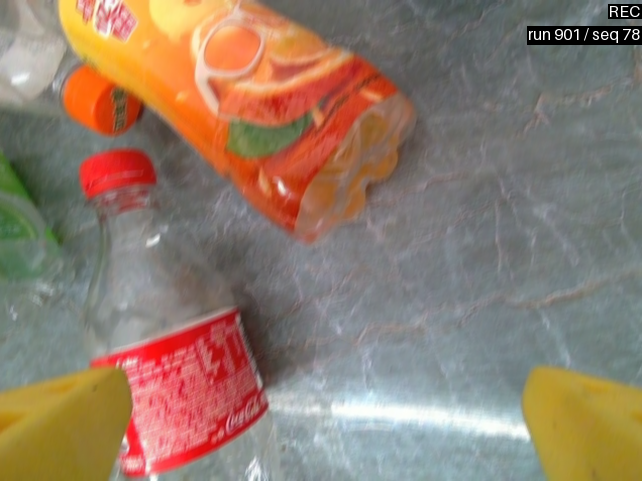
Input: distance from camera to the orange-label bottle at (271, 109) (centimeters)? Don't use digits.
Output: Eleven centimetres
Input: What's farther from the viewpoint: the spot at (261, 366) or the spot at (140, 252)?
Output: The spot at (261, 366)
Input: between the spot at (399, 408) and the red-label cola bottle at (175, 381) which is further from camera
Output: The spot at (399, 408)
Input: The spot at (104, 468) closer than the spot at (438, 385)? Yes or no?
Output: Yes
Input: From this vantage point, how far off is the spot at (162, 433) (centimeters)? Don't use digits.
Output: Fourteen centimetres
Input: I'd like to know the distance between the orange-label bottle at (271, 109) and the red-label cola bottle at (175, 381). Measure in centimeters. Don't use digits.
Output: Ten centimetres
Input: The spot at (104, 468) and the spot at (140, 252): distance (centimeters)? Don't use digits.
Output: Nine centimetres
